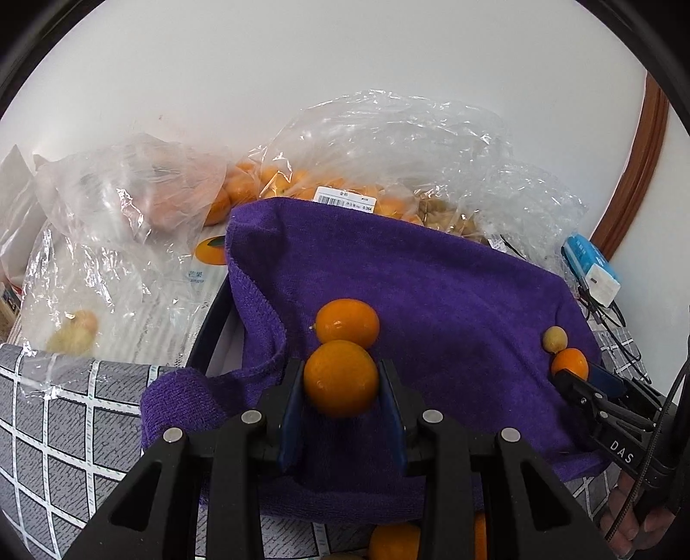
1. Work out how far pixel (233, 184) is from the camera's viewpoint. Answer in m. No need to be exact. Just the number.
0.22
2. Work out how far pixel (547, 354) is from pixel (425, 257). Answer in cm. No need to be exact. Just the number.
15
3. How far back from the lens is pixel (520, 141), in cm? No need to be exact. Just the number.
28
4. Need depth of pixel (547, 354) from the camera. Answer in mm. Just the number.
185
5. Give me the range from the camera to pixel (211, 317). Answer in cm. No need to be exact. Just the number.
12
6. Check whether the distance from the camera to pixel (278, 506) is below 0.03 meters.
no
